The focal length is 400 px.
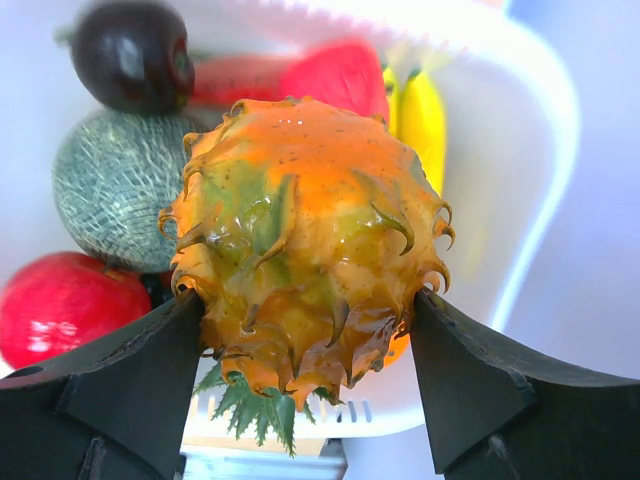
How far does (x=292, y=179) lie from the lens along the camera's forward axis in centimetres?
11.1

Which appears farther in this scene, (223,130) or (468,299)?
(468,299)

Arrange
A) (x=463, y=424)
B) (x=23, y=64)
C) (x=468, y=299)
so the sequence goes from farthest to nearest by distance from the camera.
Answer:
(x=468, y=299) > (x=23, y=64) > (x=463, y=424)

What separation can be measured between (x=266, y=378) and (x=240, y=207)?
0.190 feet

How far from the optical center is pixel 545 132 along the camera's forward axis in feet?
0.797

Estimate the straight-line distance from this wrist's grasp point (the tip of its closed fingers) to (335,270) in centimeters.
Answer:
4.1

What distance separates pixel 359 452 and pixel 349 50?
462 mm

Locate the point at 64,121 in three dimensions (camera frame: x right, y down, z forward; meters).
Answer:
(-0.161, -0.076, 0.245)

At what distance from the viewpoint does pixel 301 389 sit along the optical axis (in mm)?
133

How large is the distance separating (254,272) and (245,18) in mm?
165

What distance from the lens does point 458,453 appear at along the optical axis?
92 millimetres

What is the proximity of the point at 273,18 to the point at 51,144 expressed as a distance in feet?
0.515

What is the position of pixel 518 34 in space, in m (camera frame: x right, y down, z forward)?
(0.111, -0.118, 0.220)

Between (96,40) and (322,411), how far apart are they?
0.934 feet

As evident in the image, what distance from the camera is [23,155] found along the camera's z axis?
0.736 feet

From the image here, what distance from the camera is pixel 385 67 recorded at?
0.894 ft

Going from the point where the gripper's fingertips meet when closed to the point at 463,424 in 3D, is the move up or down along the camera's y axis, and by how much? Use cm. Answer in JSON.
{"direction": "down", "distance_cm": 2.2}

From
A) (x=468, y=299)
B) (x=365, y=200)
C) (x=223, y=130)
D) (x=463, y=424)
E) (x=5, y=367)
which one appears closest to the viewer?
(x=463, y=424)

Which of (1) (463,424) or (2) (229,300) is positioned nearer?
(1) (463,424)

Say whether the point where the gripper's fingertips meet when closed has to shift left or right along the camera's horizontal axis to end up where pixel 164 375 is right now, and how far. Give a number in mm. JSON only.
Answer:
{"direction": "left", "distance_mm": 36}

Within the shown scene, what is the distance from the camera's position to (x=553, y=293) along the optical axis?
0.867 feet

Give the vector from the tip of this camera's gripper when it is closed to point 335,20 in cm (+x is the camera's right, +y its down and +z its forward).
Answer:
(1.2, -13.4, 5.4)

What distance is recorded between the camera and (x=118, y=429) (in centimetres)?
8.0

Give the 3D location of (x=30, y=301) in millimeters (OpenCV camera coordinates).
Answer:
(-162, 33, 217)

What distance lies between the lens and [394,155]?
5.19 inches

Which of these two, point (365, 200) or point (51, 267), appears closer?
point (365, 200)

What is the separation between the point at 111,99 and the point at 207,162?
13.9 centimetres
